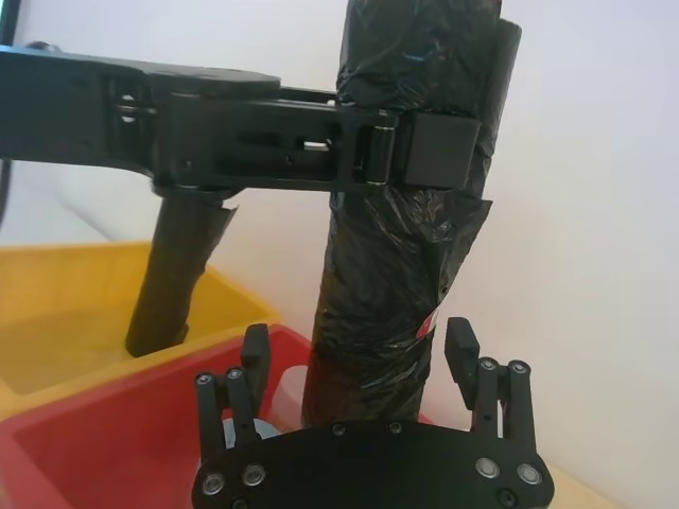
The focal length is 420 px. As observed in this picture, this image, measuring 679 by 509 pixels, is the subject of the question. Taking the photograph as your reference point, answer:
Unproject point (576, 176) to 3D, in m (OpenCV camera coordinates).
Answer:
(0.171, -0.057, 0.301)

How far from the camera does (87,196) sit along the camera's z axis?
1.984ft

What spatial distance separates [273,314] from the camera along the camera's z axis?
1.318ft

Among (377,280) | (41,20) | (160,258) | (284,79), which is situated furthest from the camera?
(41,20)

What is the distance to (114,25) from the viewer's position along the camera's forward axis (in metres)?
0.565

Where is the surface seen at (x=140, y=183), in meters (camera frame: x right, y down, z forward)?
(-0.267, -0.094, 0.552)

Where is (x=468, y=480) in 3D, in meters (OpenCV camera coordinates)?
(0.030, 0.054, 0.099)

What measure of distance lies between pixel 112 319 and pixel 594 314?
421 mm

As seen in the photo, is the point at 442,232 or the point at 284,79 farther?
the point at 284,79

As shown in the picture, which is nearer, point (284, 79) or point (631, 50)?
point (631, 50)

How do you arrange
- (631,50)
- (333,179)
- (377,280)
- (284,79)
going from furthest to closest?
(284,79)
(631,50)
(377,280)
(333,179)

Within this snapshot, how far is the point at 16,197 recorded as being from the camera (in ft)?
1.858

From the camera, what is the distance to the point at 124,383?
9.66 inches

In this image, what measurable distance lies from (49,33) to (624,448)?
0.894m

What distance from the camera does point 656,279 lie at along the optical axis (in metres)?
0.284

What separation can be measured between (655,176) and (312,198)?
28.4 cm

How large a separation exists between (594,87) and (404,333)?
260 mm

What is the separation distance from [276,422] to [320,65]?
32.9 cm

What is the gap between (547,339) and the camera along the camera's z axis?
324 mm

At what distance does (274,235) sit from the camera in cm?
45.7

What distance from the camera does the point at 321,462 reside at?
0.104 m

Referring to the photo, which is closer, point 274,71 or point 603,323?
point 603,323
